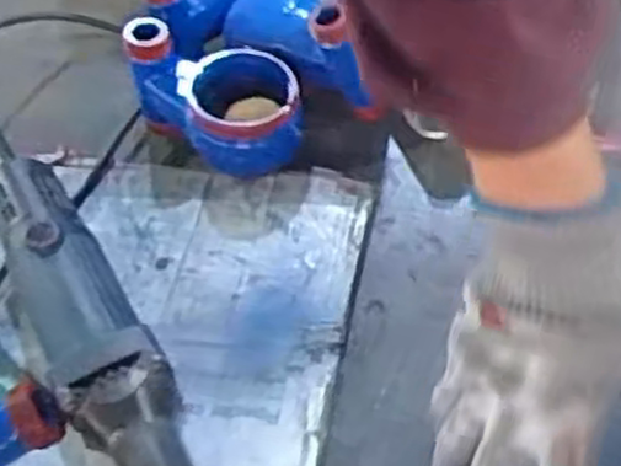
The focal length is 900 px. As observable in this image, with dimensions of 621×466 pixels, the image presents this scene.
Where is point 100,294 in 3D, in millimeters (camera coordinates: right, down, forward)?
(-122, 38, 596)

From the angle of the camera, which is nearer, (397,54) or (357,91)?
(397,54)

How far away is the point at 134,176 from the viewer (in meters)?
0.728

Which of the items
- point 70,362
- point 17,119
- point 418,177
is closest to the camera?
point 70,362

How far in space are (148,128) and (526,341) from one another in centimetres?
45.6

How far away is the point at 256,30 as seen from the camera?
743mm

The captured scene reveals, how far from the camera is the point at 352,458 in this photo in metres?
0.578

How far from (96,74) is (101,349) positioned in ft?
1.162

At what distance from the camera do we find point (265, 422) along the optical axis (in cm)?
58.7

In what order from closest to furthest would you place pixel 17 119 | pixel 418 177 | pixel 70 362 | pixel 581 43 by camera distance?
1. pixel 581 43
2. pixel 70 362
3. pixel 418 177
4. pixel 17 119

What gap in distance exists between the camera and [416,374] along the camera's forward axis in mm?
598

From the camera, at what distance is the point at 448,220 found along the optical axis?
2.145ft

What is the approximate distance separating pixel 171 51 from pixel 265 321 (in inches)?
8.52

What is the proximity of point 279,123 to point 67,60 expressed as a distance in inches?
9.64

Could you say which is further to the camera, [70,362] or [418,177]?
[418,177]

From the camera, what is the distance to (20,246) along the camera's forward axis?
625 millimetres

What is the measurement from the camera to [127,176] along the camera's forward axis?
727mm

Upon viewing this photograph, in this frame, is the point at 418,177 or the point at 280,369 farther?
the point at 418,177

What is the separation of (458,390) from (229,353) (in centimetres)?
25.0

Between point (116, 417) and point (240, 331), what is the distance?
0.351ft

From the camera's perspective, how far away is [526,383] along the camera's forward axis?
367 millimetres

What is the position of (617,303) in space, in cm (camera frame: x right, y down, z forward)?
(12.5, 2.9, 35.2)

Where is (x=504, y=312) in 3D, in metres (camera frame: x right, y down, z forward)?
(0.082, 0.034, 0.371)
